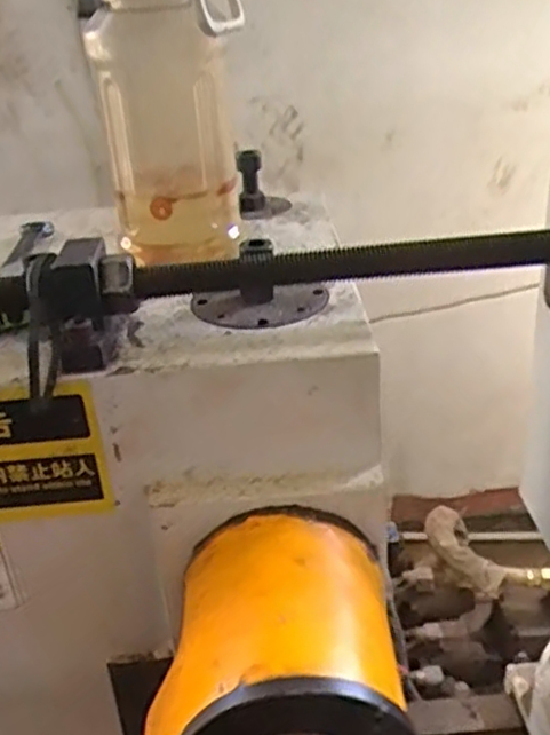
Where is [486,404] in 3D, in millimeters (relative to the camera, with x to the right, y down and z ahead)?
(544, 95, 2001)

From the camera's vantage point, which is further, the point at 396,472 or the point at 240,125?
the point at 396,472

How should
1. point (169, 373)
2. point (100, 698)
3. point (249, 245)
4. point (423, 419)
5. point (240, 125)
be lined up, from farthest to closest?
point (423, 419) → point (240, 125) → point (100, 698) → point (249, 245) → point (169, 373)

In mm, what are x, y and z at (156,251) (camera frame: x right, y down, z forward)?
(-88, -86, 565)

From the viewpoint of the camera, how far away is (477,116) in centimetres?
158.9

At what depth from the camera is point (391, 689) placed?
425 millimetres

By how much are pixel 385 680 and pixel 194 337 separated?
229 millimetres

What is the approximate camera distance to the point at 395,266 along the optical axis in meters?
0.493

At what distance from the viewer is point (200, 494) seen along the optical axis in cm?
49.4

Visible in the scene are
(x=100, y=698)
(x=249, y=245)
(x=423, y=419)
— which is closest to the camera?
(x=249, y=245)

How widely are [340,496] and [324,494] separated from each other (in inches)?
0.41

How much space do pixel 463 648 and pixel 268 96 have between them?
107.1cm

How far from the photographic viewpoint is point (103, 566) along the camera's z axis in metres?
0.531

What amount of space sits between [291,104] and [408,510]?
1.121 meters

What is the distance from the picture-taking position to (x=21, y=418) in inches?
18.47

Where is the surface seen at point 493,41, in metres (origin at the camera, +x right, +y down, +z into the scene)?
(0.440, -0.655, 1.544)

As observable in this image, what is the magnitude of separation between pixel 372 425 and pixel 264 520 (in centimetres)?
8.8

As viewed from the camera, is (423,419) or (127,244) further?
(423,419)

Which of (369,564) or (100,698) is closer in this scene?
(369,564)

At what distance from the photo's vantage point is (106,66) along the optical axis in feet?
1.681

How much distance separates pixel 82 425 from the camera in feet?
1.563

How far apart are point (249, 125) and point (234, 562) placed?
1.216m

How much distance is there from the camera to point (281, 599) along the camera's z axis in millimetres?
418
